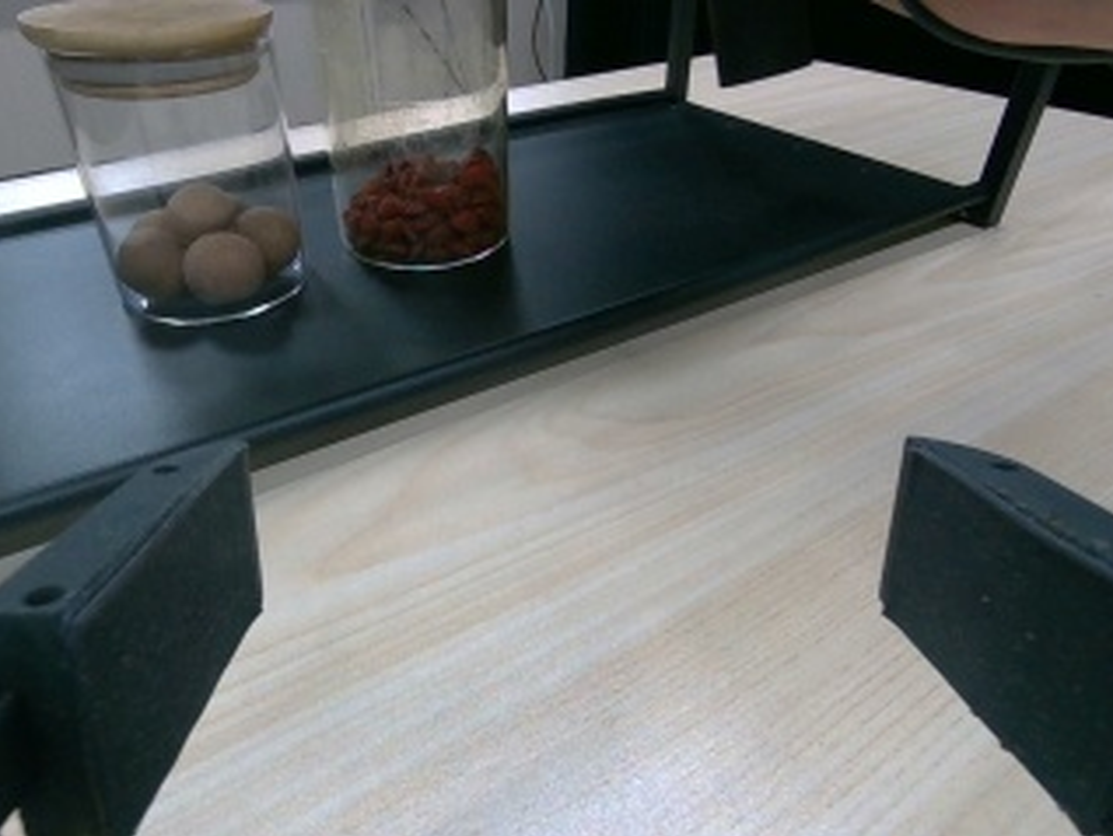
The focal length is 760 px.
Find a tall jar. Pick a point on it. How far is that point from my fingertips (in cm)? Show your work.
Where the fingertips would meet: at (579, 464), depth ≈ 11.2 cm
Tall jar: at (159, 61), depth ≈ 19.8 cm
Ahead = object depth − fingertip depth = 19.8 − 11.2 = 8.6 cm
Right of the fingertips ≈ -10.2 cm
Down from the fingertips ≈ -10.1 cm
Straight-line distance = √(ahead² + right² + down²) = √(8.6² + (-10.2)² + (-10.1)²) = 16.7 cm
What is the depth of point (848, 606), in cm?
16.0
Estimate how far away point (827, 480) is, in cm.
19.2
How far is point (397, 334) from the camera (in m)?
0.240
